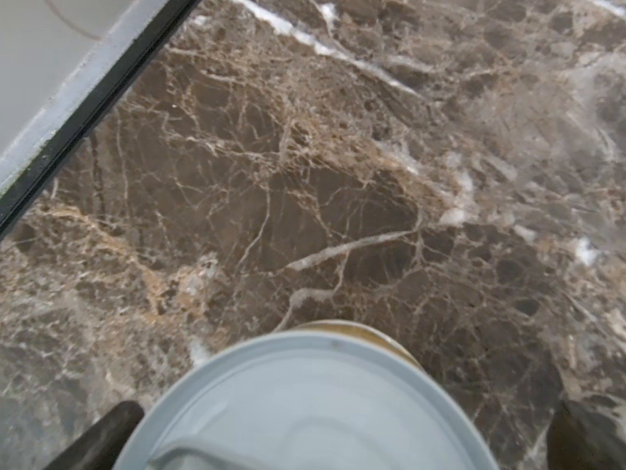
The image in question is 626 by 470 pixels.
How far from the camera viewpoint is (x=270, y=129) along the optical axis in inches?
5.98

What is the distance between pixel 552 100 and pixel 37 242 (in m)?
0.196

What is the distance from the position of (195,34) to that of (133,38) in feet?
0.251

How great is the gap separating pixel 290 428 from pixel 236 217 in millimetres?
85

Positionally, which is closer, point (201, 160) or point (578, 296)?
point (578, 296)

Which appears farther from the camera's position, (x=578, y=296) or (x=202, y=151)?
(x=202, y=151)

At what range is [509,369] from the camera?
0.423ft

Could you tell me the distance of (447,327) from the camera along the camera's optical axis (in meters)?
0.133

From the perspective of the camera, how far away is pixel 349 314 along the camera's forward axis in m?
0.139

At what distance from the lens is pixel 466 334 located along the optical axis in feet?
0.434

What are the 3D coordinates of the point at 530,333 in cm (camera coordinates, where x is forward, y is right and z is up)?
(12.9, 7.1, -3.0)

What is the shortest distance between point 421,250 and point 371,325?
29 mm

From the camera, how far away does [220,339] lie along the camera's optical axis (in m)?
0.144

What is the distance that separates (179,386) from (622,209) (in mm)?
144

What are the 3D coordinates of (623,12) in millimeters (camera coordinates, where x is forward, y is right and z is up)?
(139, 119, 79)

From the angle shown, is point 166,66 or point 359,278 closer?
point 359,278

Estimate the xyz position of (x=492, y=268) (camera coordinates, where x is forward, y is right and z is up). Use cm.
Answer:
(13.4, 6.1, -1.0)

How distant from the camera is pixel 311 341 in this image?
0.256 ft

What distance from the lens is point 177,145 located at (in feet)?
0.513

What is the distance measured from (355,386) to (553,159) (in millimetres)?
110

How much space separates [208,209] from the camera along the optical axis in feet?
0.495
